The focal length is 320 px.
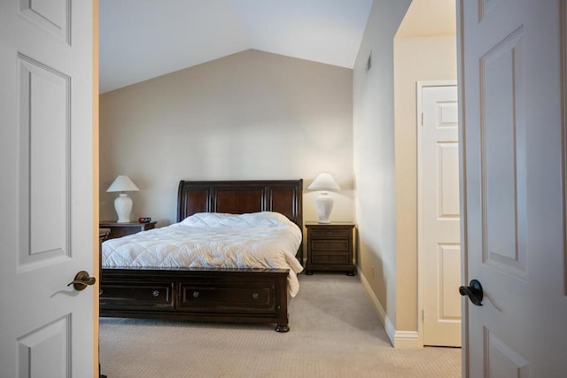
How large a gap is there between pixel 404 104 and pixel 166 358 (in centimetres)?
249

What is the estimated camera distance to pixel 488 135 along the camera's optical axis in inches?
36.7

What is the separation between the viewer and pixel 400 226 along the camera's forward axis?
2.35m

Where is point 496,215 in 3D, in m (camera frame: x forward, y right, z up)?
(0.90, 0.61, -0.08)

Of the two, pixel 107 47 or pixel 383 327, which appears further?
pixel 107 47

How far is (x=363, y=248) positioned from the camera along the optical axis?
13.3ft

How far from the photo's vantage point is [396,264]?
2361 millimetres

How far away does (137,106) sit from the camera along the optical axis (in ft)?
17.3

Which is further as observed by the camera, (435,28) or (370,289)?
(370,289)

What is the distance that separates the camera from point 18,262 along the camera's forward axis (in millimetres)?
829

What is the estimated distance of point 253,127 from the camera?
509 centimetres

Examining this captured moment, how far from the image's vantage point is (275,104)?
5.05m

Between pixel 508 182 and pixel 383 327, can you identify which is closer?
pixel 508 182

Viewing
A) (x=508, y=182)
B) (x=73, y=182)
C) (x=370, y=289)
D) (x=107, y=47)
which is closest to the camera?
(x=508, y=182)

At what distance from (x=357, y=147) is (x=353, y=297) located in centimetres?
205

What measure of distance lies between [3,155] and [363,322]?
9.06ft

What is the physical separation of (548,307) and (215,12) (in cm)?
432

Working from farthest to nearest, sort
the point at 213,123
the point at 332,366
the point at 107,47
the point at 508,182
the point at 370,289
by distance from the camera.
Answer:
the point at 213,123
the point at 107,47
the point at 370,289
the point at 332,366
the point at 508,182

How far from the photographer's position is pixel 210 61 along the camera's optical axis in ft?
17.0

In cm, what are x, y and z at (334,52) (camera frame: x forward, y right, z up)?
(449, 72, 193)

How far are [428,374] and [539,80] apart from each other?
1.93 m

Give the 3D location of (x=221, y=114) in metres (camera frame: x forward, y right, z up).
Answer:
(5.15, -1.00, 1.20)

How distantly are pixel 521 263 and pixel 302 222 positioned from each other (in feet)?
13.3
